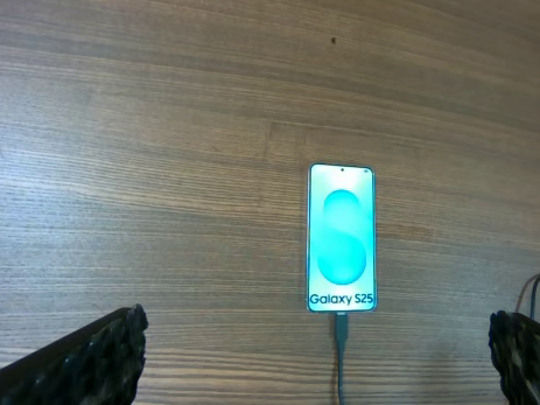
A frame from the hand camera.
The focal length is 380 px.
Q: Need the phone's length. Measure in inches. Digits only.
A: 5.7
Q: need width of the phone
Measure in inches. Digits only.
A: 2.7
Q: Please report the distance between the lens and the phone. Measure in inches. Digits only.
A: 14.9
